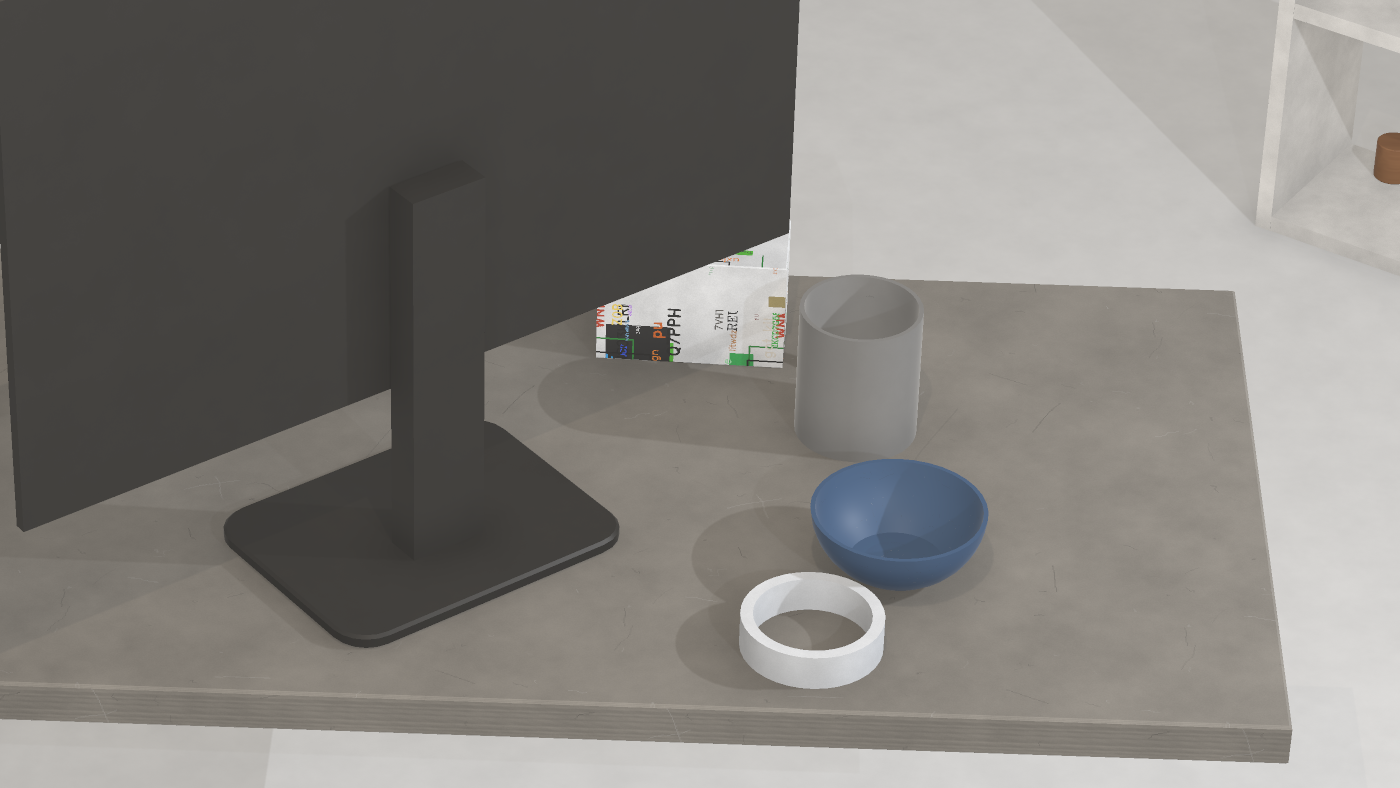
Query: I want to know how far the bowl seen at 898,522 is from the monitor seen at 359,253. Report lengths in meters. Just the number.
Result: 0.42
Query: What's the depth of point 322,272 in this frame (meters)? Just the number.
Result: 3.06
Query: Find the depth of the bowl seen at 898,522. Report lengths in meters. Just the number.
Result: 3.25
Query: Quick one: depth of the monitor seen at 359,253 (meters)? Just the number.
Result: 3.07
